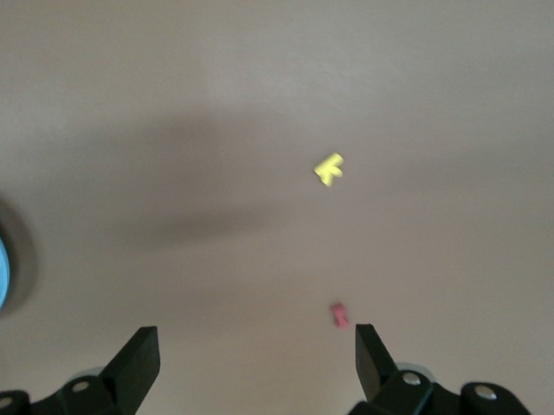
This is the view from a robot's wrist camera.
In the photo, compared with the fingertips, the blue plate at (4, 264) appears higher.
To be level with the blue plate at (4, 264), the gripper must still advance 21.0 cm.
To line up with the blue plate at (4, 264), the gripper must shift left.
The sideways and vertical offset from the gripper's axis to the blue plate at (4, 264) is 29.5 cm to the left and 2.7 cm down.
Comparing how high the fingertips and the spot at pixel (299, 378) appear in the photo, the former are higher.
